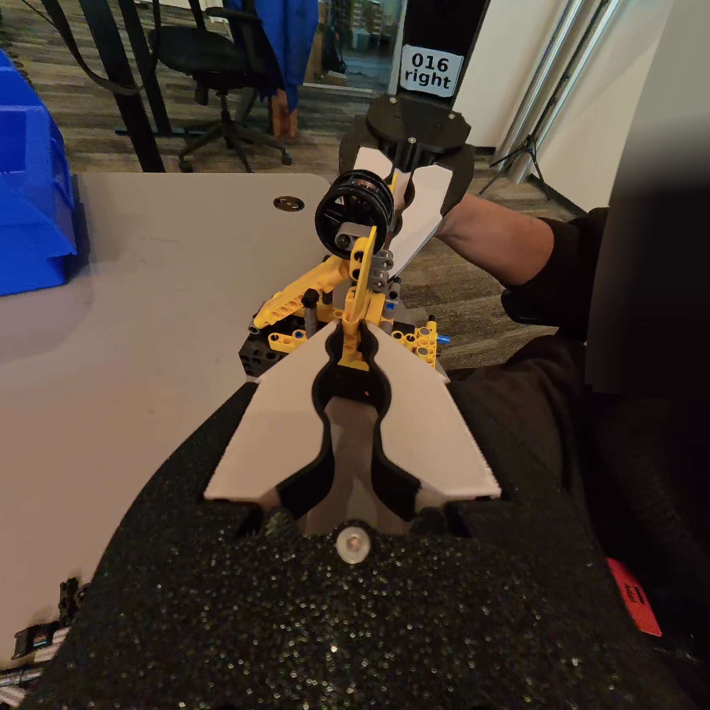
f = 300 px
please estimate depth for the upright thin yellow beam at (361, 269)
=> 0.123 metres
How much distance separates the camera from the black wheel at (353, 219)?
=> 0.121 metres
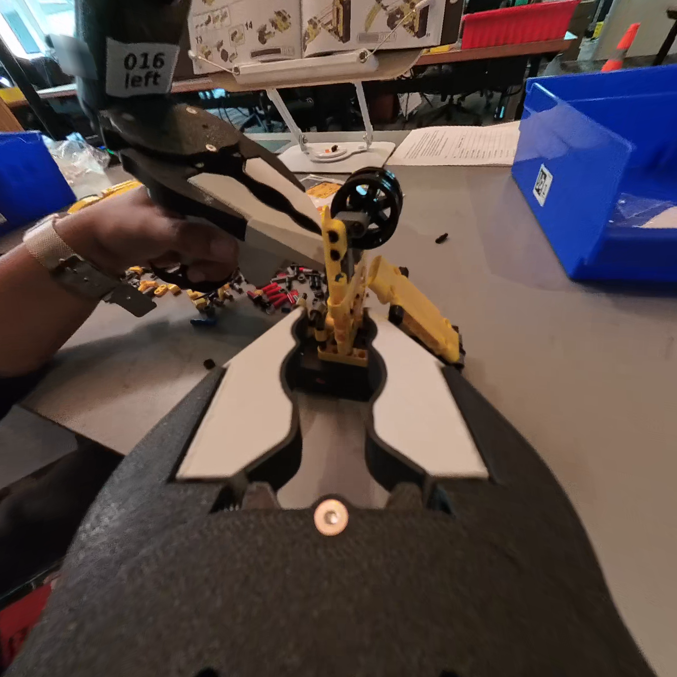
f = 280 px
please estimate depth for the yellow arm assembly at (421, 318)
=> 0.159 metres
How much distance separates the camera from the stand at (307, 69)?
=> 0.387 metres
